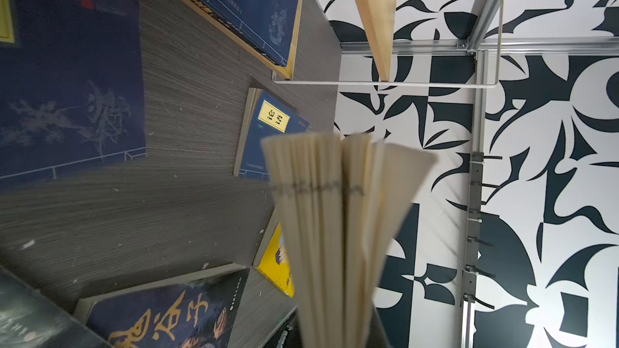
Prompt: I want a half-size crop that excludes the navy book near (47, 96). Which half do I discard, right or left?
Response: left

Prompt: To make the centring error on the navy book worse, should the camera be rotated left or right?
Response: right

